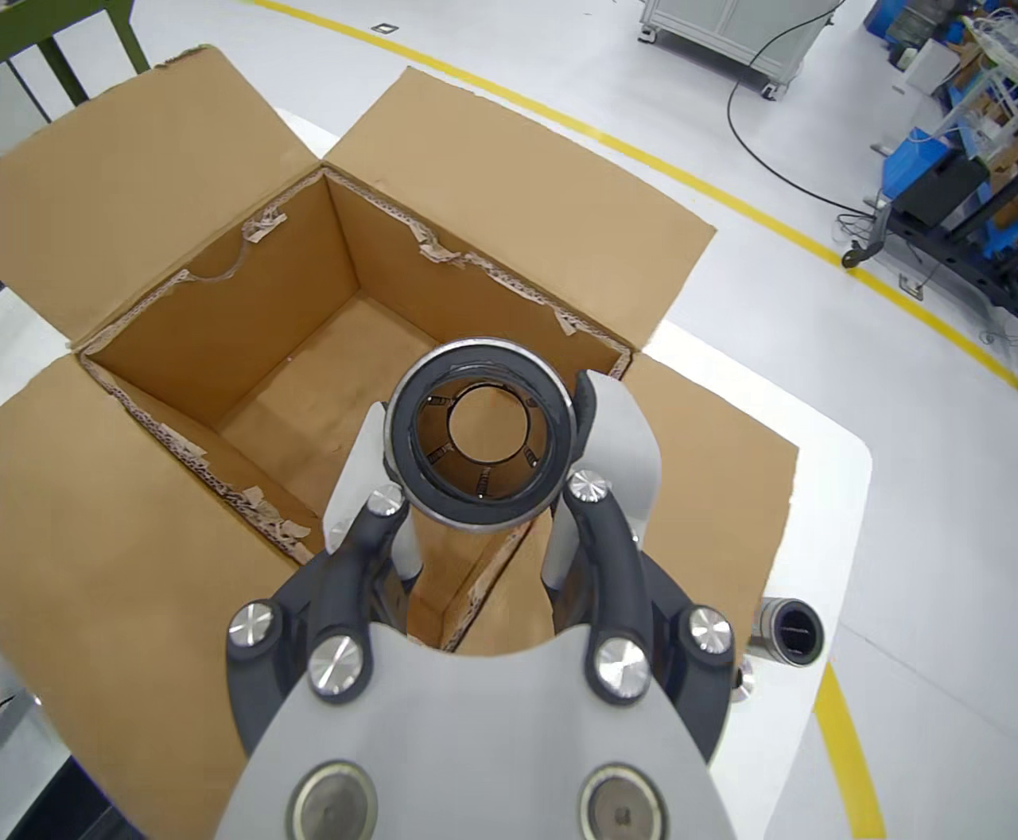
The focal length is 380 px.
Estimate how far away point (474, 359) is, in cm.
10.7
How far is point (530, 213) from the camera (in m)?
0.282
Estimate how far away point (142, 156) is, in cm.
24.0
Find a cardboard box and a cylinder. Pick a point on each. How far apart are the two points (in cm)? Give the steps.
Cardboard box: pixel (238, 289), depth ≈ 30.3 cm
Cylinder: pixel (786, 631), depth ≈ 29.3 cm
Difference across the image ≈ 52.9 cm
Depth difference = 30.3 − 29.3 = 1.0 cm
Distance = √(difference across the image² + depth difference²) = √(52.9² + 1.0²) = 52.9 cm
